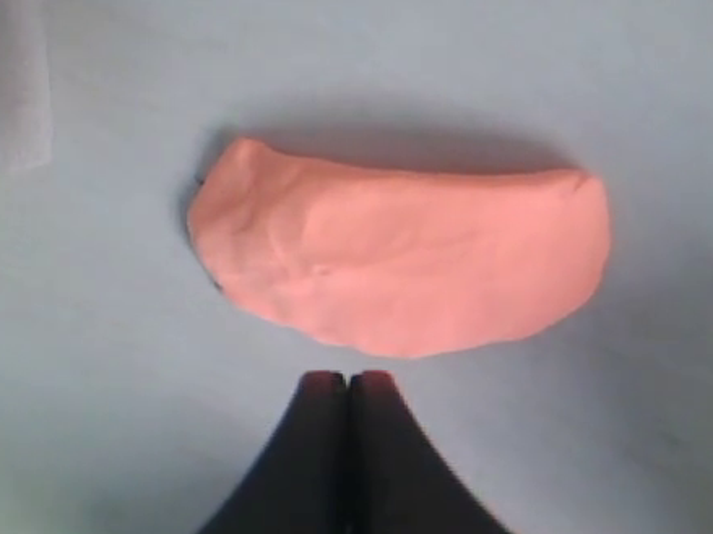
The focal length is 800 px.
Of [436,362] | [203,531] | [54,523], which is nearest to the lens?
[203,531]

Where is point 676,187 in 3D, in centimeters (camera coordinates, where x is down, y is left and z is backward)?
(-1.7, -6.6, -16.7)

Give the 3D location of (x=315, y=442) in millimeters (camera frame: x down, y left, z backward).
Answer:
(20, 5, -95)

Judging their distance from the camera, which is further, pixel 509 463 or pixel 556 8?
pixel 509 463

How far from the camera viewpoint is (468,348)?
18.2 centimetres

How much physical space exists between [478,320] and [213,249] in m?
0.060

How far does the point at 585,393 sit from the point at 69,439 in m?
0.126

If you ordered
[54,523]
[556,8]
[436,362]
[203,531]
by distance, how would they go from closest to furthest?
1. [203,531]
2. [556,8]
3. [436,362]
4. [54,523]

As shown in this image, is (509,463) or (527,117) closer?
(527,117)

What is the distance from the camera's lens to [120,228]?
18.7cm

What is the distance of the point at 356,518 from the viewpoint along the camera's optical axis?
3.93 inches

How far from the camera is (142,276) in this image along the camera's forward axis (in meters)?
0.189

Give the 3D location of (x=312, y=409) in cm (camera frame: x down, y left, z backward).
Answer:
(1.8, 0.6, -10.3)

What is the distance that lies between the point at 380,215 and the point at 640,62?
0.061 metres

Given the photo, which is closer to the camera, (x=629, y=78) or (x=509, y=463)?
(x=629, y=78)

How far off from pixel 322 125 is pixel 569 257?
0.059 m

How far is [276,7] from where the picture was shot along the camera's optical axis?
16.8 centimetres

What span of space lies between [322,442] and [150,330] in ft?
0.356

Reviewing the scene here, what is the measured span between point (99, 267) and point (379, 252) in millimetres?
69

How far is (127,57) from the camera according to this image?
175 millimetres

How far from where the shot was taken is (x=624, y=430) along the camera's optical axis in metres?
0.183

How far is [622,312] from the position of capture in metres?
0.176

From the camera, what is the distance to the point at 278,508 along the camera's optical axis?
8.2 cm
